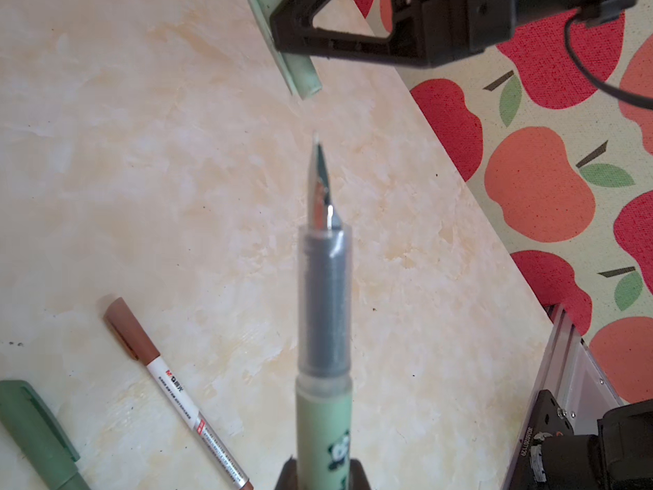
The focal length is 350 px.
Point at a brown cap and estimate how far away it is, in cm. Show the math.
Location: (121, 320)
Edge pixels: (110, 304), (150, 362)
Span in pixels = sqrt((150 - 110)**2 + (362 - 304)**2) = 70 px
Physical span ~ 4.1 cm
Distance = focal length * physical span / span in pixels = 350 * 4.1 / 70 = 20.5 cm
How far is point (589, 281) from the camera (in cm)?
58.5
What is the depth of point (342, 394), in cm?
6.7
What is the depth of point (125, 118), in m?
0.273
